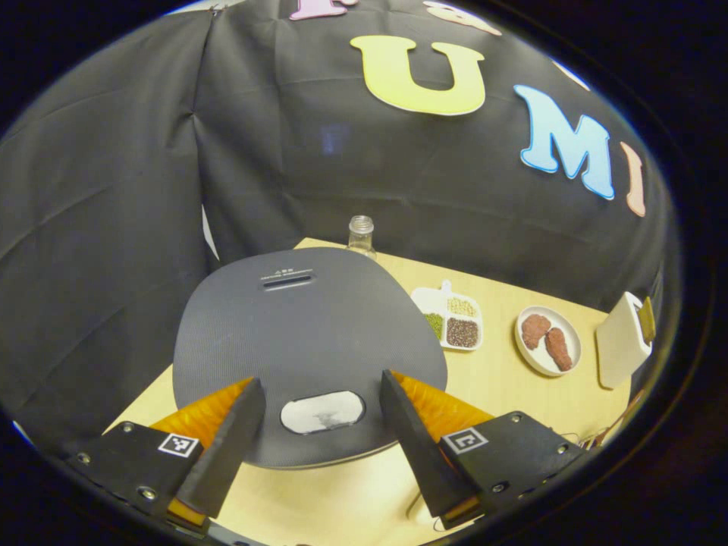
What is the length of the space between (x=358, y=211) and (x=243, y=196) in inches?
14.58

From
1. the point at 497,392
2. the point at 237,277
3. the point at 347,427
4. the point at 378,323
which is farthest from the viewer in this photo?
the point at 497,392

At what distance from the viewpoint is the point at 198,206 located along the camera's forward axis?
2.019 ft

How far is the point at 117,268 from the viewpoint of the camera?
41.2cm

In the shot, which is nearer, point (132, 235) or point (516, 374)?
point (516, 374)

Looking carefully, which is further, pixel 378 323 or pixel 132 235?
pixel 132 235

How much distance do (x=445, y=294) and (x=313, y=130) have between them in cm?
56.2

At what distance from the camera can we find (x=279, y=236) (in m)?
0.744

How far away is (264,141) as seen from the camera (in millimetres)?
549

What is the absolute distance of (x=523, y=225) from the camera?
1.776 feet

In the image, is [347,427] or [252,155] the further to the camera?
[252,155]

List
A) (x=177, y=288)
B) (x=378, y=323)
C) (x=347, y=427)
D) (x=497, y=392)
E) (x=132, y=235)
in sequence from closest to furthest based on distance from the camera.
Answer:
(x=347, y=427) → (x=378, y=323) → (x=497, y=392) → (x=132, y=235) → (x=177, y=288)

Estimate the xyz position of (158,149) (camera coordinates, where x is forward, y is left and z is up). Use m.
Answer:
(0.416, 0.560, 0.422)

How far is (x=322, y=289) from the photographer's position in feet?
0.712

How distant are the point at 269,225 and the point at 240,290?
0.579 metres

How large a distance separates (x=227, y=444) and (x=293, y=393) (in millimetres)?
74

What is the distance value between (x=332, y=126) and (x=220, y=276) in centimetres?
52.0

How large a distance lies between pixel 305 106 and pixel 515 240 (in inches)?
26.82

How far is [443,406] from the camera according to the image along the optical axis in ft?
0.334

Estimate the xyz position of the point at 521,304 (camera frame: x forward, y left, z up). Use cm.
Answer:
(52.8, -41.3, -8.5)

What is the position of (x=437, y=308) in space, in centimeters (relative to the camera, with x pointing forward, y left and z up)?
(49.4, -15.7, -8.2)

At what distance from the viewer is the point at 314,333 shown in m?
0.180

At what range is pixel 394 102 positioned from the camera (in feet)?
1.442
